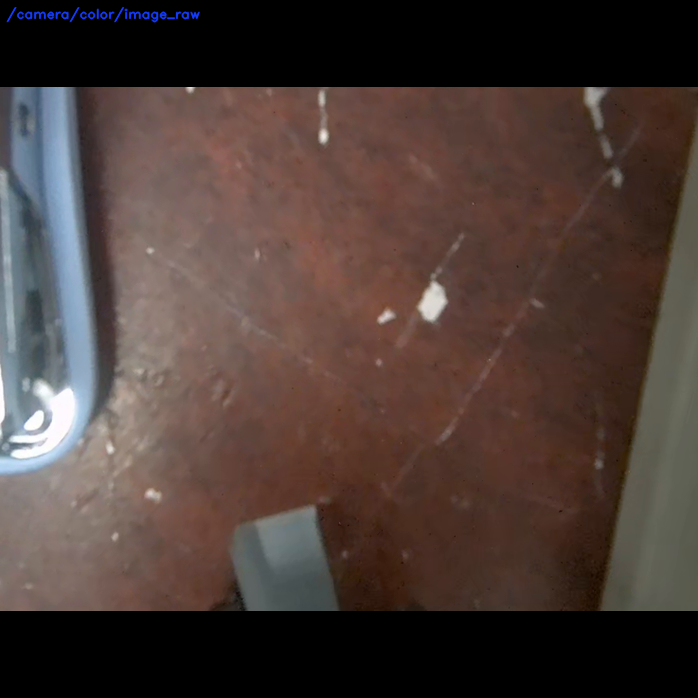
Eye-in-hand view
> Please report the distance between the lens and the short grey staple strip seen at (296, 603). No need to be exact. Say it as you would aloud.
Ten centimetres
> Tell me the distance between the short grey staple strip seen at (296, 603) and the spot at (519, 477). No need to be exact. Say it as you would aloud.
Four centimetres
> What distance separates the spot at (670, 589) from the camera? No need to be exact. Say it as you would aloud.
Nine centimetres
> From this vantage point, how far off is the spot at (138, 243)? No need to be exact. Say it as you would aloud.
Nine centimetres
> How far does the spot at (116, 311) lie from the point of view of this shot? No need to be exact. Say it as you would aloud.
Nine centimetres
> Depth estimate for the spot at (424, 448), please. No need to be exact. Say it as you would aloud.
Ten centimetres
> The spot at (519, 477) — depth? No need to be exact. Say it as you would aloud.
Ten centimetres
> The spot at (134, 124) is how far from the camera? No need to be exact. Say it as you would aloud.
Eight centimetres
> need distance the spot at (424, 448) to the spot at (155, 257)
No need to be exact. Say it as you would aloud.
Five centimetres
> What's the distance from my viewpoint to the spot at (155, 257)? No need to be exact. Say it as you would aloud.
Nine centimetres
